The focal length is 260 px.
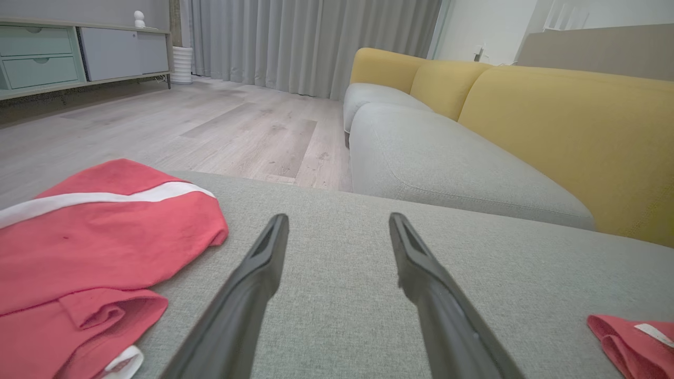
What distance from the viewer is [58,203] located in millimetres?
214

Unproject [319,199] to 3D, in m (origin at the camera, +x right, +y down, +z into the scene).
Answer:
(-0.023, -0.002, 0.369)

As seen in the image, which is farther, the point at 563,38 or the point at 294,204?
the point at 563,38

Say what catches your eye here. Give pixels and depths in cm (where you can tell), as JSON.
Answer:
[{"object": "low sideboard", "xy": [79, 58], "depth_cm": 146.5}, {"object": "long sofa", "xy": [490, 152]}]

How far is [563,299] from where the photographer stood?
0.247m

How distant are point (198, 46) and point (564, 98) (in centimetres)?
378.9

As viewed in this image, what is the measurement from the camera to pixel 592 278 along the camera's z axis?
287mm

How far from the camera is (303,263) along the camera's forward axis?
0.795 ft

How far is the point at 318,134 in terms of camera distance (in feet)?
6.345

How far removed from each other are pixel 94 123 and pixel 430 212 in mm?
1888

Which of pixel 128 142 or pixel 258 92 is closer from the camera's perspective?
pixel 128 142

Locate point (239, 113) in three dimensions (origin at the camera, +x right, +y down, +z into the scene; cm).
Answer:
(-77.9, -71.1, 207.9)

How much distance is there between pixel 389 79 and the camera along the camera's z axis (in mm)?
2547

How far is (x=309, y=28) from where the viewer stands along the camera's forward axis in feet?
10.053

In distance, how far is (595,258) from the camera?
334 mm

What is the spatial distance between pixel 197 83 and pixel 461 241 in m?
3.361

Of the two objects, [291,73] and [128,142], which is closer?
[128,142]

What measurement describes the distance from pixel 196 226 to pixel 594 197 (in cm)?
93.9
